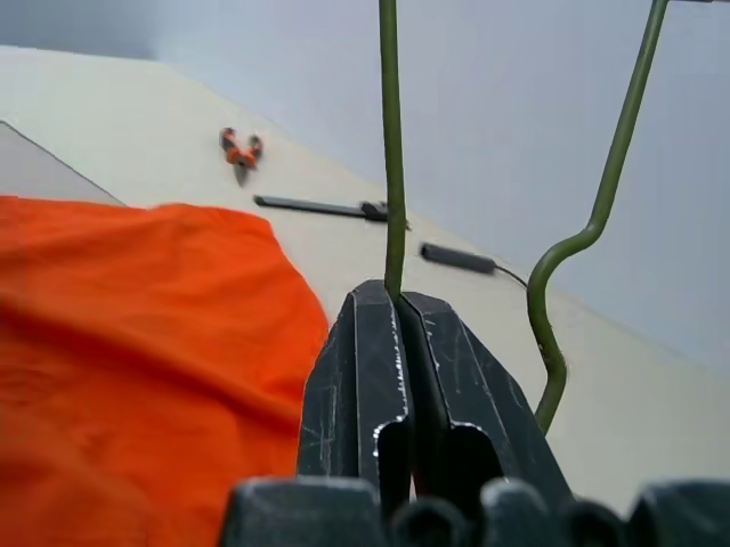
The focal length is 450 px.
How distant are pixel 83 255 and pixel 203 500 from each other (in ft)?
0.671

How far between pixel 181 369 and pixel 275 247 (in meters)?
0.191

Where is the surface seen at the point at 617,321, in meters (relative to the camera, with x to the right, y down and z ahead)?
(0.351, 0.068, 0.611)

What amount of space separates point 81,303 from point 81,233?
7.8 centimetres

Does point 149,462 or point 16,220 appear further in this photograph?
point 16,220

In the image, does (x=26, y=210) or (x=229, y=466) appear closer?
(x=229, y=466)

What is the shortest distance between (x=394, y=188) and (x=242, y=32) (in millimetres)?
766

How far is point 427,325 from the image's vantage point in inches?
2.91

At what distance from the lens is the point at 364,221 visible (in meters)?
0.592

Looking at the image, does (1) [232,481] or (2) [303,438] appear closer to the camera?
(2) [303,438]

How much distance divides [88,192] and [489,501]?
0.478 metres

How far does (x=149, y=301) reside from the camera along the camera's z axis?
314 mm

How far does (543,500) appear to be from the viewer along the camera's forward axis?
0.054m

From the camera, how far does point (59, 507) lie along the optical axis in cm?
18.9

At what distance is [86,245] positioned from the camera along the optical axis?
33.0 centimetres

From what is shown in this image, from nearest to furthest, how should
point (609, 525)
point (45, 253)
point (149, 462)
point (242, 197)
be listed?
point (609, 525) → point (149, 462) → point (45, 253) → point (242, 197)

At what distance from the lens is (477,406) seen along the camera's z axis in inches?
2.44

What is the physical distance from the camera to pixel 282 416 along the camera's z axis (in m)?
0.265

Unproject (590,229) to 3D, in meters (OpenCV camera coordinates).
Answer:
(0.054, -0.010, 0.106)

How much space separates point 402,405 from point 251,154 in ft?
2.043

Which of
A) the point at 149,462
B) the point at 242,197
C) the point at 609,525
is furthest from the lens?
the point at 242,197

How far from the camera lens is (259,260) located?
402 millimetres

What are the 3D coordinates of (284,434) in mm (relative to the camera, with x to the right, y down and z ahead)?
(-44, 95, 262)
